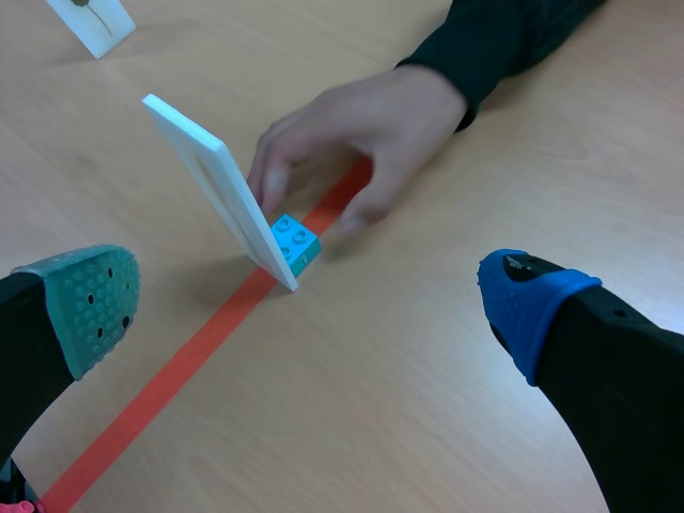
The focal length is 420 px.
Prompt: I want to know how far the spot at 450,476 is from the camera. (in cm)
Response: 23.4 cm from the camera.

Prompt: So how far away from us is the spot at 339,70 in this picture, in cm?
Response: 38.9 cm or so.

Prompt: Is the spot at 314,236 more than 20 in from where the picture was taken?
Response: No.

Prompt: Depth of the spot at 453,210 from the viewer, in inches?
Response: Depth: 12.1 in.

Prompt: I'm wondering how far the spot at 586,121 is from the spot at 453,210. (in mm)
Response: Looks like 133 mm.

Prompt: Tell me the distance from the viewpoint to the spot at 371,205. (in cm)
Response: 26.5 cm from the camera.

